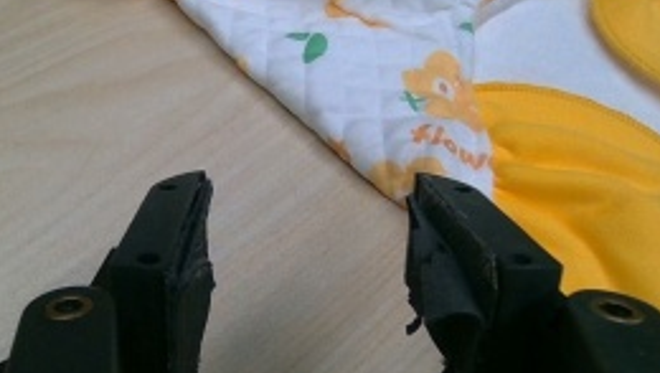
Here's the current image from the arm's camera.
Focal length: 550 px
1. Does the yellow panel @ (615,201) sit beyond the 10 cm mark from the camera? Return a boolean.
true
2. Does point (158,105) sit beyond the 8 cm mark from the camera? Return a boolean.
true
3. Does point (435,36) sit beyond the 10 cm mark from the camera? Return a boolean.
true
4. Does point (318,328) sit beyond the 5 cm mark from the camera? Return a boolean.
true
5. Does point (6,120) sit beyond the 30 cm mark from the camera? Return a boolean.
false
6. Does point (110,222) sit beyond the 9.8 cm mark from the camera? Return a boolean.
true
